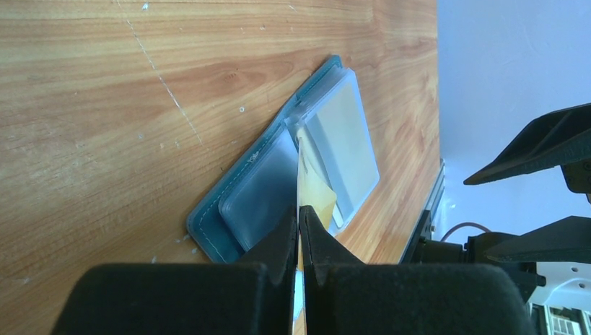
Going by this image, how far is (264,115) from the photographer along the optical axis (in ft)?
0.54

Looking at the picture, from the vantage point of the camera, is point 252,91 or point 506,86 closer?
point 252,91

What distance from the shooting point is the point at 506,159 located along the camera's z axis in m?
0.20

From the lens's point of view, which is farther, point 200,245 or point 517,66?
point 517,66

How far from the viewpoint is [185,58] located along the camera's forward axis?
4.81 inches

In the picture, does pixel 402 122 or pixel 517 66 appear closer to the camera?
pixel 402 122

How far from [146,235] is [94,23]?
0.07m

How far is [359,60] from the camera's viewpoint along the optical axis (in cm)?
26.7

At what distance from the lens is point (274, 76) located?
0.17 metres

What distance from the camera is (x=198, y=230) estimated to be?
0.12 m

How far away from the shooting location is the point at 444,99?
25.86 inches

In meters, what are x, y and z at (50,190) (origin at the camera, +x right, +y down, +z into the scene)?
(-0.068, 0.007, 0.088)

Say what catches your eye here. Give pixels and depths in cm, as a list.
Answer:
- open blue wallet (259, 190): 14.7 cm

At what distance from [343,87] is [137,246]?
14.1cm

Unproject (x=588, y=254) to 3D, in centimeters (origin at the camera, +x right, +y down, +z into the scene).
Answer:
(17.1, 5.1, 17.5)

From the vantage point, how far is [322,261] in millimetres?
81

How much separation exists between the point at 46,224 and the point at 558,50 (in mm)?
730

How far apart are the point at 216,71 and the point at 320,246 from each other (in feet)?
0.29
